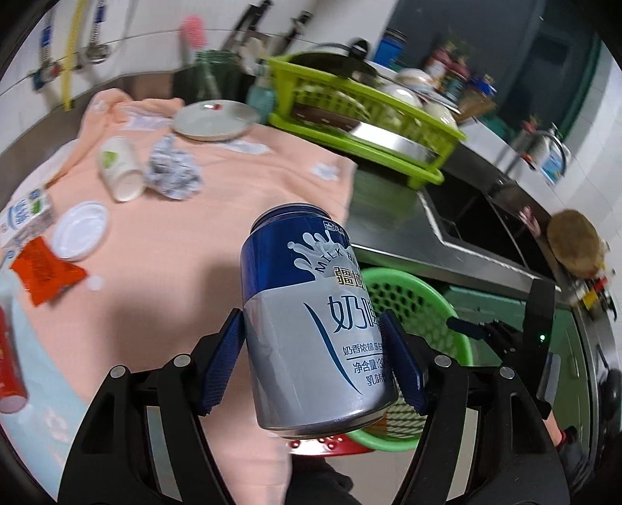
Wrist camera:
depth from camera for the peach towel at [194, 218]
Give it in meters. Somewhere near 0.268 metres.
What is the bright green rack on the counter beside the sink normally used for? It is normally used for holding and draining washed dishes and utensils.
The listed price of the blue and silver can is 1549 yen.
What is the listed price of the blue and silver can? The listed price of the blue and silver can is 1549 yen.
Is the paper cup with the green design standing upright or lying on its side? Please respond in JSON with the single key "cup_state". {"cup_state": "lying on its side"}
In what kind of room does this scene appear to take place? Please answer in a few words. A kitchen
